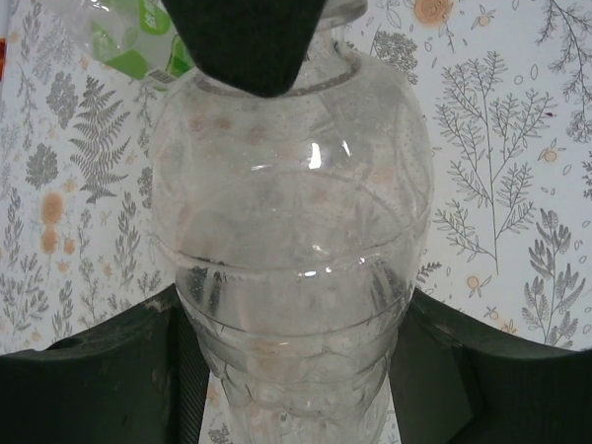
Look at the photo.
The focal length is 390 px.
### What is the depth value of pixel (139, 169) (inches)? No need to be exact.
17 in

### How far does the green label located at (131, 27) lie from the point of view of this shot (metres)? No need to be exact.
0.31 m

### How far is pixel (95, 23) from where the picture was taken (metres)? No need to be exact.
0.30 m

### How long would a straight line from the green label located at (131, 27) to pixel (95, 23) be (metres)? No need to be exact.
0.03 m

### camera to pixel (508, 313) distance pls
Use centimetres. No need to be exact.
28 cm

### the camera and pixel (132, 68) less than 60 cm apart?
yes

